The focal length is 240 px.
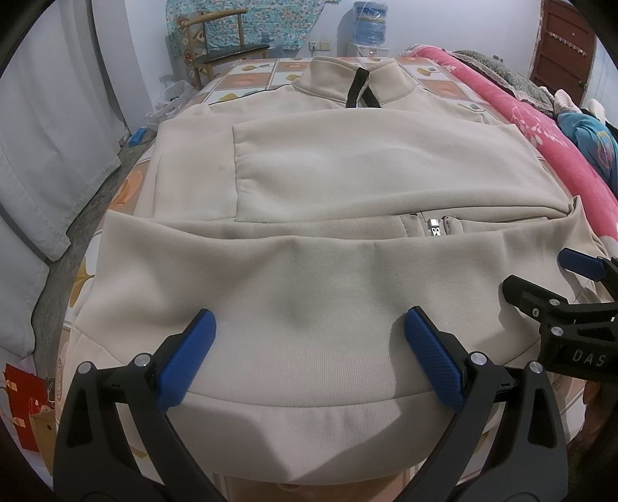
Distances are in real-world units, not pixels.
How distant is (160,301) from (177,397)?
2.33 inches

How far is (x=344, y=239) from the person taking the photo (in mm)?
121

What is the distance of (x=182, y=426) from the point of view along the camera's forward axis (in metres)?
0.081

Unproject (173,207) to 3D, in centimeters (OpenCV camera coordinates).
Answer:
(-9.2, -2.6, 13.8)

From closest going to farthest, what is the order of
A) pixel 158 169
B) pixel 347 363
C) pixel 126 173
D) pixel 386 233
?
pixel 347 363 < pixel 386 233 < pixel 158 169 < pixel 126 173

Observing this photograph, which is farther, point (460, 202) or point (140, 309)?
point (460, 202)

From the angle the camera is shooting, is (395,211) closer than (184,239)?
No

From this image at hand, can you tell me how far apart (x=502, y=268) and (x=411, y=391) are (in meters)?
0.098

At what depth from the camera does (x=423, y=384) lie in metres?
0.094

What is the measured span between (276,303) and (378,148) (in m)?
0.153

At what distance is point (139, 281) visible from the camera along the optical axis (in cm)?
10.3

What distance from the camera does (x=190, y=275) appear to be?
0.113 meters

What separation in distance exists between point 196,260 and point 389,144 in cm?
18.2

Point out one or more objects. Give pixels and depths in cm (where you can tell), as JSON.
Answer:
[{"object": "hem band", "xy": [309, 424]}, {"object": "collar", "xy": [355, 83], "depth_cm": 23.7}, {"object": "tiled-pattern sheet", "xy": [247, 77], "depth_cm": 35.4}, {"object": "cream zip-up sweatshirt", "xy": [367, 166], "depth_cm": 17.3}]

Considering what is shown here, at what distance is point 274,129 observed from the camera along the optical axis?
18.5 centimetres

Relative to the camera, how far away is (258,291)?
0.405 feet

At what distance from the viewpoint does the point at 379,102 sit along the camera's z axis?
24.9cm

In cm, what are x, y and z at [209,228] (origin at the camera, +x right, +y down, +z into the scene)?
(-5.6, -1.0, 12.2)
